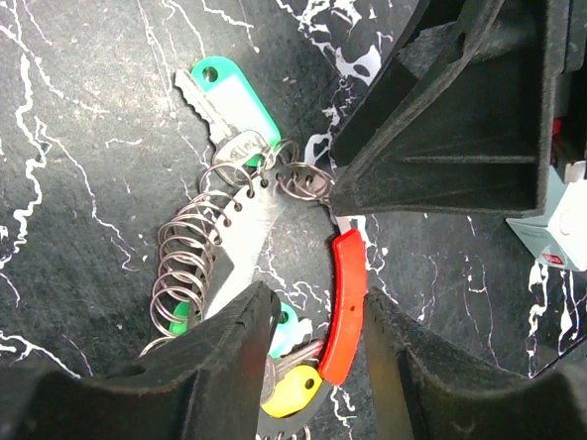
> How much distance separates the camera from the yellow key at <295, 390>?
about 0.214 metres
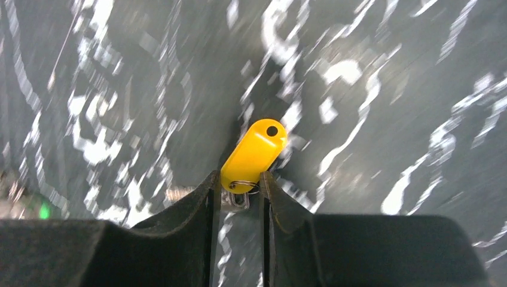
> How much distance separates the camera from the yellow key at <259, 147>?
about 0.136 metres
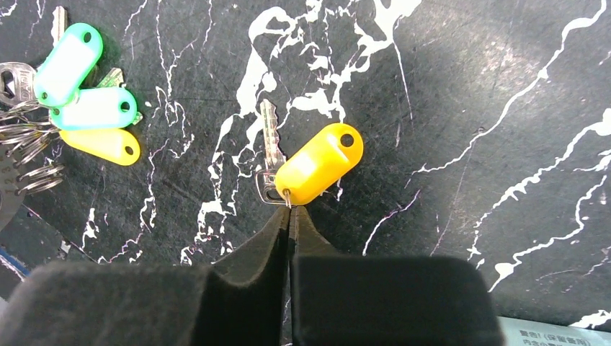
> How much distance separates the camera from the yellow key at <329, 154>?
about 0.137 metres
